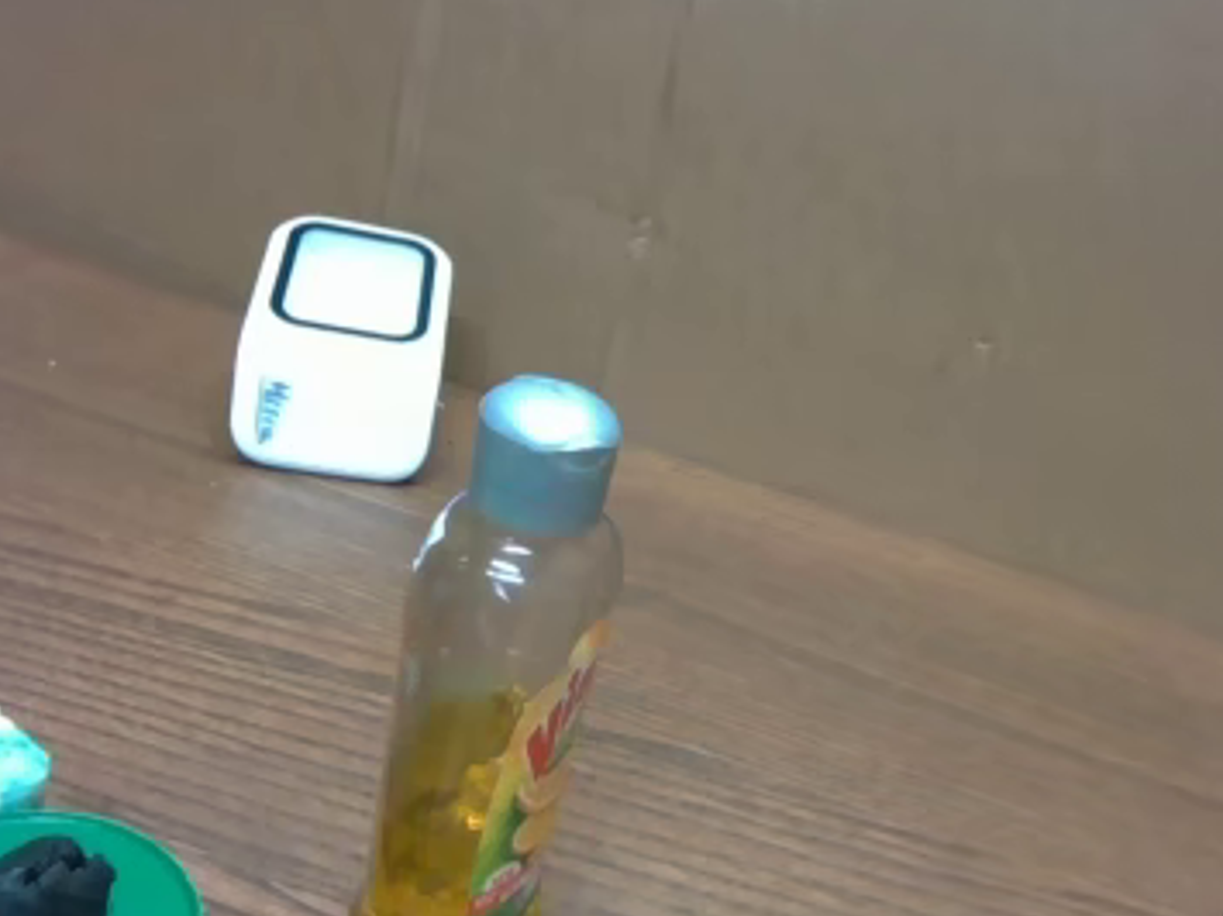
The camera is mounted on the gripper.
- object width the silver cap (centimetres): 3
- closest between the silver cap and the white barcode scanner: silver cap
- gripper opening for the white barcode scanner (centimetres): 9
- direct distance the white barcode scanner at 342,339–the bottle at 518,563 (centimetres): 31
